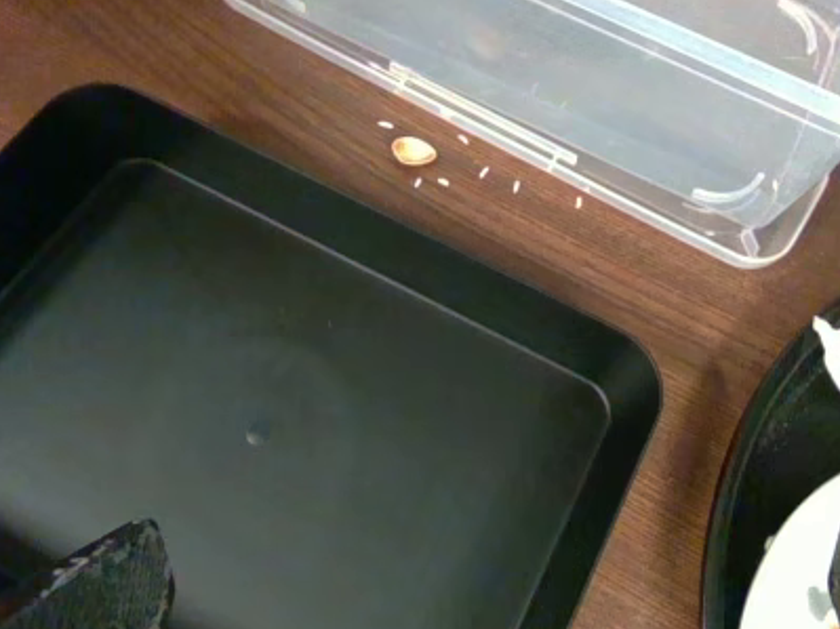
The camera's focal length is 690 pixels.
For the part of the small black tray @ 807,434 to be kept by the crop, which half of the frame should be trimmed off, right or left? left
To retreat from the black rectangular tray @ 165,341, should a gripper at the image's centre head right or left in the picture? right
